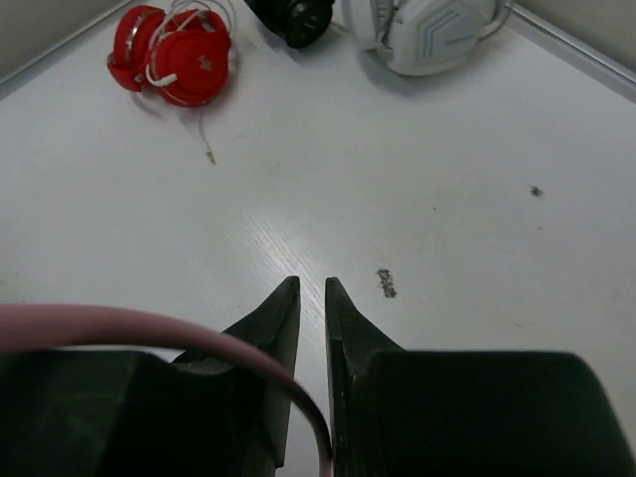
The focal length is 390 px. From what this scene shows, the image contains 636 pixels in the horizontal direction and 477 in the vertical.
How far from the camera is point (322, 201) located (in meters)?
0.40

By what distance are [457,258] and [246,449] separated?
12.58 inches

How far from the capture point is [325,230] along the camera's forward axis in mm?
387

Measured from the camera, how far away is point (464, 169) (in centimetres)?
39.0

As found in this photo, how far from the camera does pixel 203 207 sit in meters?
0.42

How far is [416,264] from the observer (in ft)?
1.18

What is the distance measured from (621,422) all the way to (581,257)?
13.1cm

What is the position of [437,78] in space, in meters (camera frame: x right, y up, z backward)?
(0.125, 0.178, -0.437)

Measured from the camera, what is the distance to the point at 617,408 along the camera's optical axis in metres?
0.29

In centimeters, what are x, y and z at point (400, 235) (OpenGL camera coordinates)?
(7.1, 0.1, -37.4)

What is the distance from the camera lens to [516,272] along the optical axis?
0.34m

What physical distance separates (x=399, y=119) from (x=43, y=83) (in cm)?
49.5

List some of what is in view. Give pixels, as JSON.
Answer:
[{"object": "pink cable", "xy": [200, 339]}]

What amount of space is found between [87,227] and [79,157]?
102 mm

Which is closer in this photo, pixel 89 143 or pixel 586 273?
pixel 586 273

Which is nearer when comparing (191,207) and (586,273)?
(586,273)

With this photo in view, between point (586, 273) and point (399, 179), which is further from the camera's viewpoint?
point (399, 179)

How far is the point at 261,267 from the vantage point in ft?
1.25
